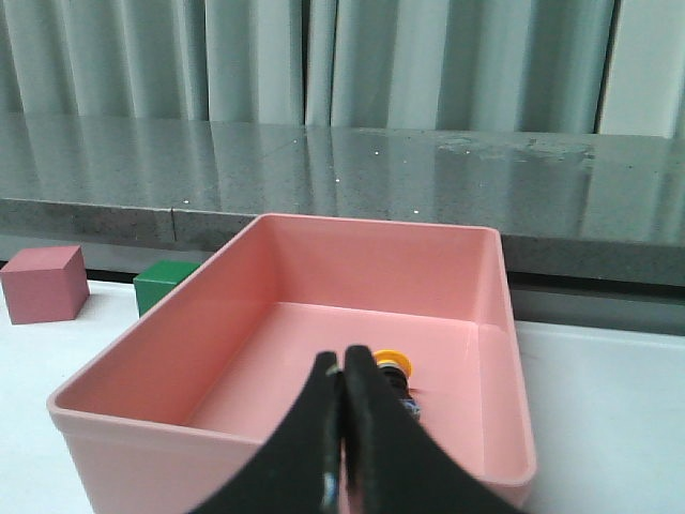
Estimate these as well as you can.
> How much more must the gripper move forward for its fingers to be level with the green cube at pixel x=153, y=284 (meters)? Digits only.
0.376
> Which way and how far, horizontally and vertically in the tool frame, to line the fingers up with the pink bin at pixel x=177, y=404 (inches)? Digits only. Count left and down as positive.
(+4.7, +6.7)
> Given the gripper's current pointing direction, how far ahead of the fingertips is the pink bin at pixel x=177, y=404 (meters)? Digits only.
0.220
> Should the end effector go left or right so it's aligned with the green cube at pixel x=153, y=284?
left
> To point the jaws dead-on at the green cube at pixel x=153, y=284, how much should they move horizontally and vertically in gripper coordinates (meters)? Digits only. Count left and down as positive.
(+0.185, +0.146)
